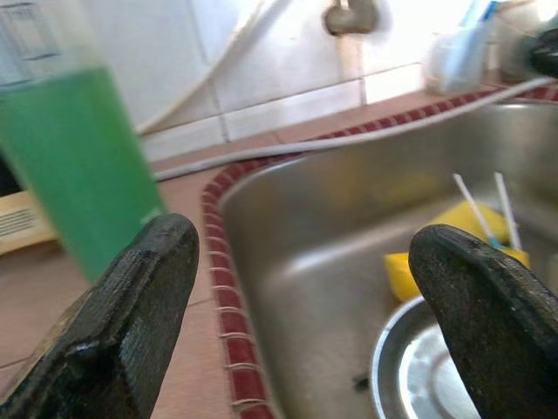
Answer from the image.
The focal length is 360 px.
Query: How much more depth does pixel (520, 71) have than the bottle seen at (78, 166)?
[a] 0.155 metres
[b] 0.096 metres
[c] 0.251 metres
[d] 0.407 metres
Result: c
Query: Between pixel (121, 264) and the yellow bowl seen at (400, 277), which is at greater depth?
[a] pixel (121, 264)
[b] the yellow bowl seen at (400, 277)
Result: b
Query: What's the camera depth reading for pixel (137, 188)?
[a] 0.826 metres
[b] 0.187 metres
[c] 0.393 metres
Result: b
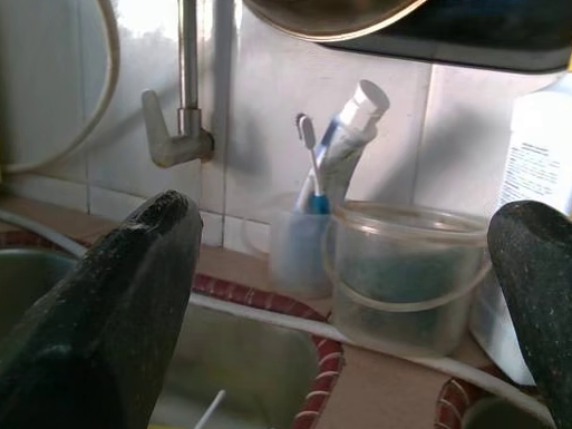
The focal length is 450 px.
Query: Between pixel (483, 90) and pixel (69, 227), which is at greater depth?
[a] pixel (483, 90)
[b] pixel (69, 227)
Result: b
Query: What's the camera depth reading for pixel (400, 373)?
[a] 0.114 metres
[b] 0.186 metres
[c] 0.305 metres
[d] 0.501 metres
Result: c
